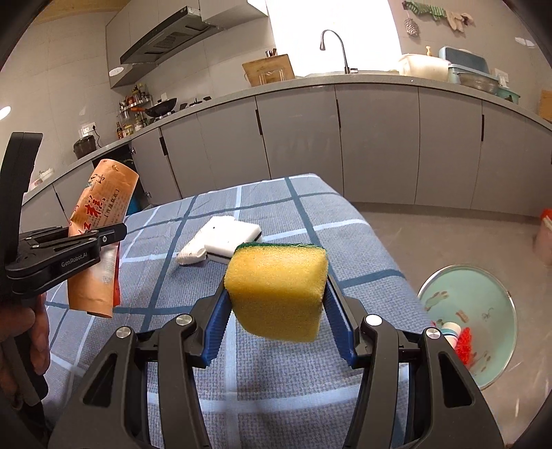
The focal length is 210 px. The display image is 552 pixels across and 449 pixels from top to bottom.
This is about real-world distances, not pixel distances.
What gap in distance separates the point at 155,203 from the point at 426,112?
217.5cm

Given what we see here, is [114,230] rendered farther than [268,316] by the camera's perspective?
Yes

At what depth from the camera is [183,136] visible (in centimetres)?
128.8

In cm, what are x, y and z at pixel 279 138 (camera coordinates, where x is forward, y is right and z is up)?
(110.1, 1.7, 48.6)

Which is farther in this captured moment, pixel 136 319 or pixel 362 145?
pixel 362 145

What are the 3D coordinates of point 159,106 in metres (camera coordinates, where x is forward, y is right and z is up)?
(1.410, -1.002, 1.028)

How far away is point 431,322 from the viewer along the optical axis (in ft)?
0.453

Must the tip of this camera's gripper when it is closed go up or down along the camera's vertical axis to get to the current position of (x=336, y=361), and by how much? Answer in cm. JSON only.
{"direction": "down", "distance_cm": 6.5}

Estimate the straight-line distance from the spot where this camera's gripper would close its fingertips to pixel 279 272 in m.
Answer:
0.034

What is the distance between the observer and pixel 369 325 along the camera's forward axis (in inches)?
2.63

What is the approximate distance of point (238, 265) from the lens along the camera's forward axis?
105 mm

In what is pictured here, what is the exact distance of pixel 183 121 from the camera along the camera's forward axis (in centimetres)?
121.7

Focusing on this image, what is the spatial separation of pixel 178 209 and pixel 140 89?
2314mm

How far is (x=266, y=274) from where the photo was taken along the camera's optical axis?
0.099 m

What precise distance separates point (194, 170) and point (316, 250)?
1.509 m

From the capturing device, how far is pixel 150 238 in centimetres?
34.2

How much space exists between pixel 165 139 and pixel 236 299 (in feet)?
5.367

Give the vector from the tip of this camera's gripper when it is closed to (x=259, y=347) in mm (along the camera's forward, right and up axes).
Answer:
(29, -15, -65)

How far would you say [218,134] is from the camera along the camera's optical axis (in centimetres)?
120.0

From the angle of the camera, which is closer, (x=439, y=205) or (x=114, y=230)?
(x=114, y=230)

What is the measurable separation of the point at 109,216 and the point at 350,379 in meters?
0.257

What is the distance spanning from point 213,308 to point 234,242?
168mm

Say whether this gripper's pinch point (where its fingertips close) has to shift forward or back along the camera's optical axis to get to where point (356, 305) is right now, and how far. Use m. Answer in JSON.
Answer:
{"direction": "back", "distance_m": 0.047}

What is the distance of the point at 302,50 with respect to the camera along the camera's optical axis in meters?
1.167

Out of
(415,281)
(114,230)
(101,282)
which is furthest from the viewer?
(415,281)

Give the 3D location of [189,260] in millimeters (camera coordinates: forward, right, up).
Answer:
(259, -114, -44)

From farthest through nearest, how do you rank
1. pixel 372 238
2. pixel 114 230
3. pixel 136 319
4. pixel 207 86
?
1. pixel 207 86
2. pixel 372 238
3. pixel 136 319
4. pixel 114 230
